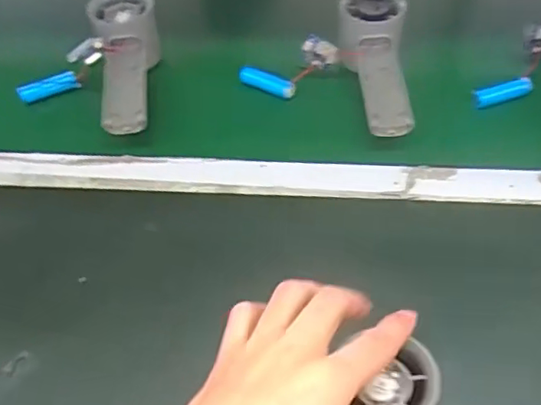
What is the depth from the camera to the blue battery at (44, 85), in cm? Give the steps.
Edges: (18, 96), (77, 77)
Real size parallel to the image plane ≈ 5.9 cm
Apparent size = √((77 − 18)² + (96 − 77)²) = 62 px
Focal length ≈ 570 px
Depth = focal length × real size / apparent size = 570 × 5.9 / 62 = 54.2 cm
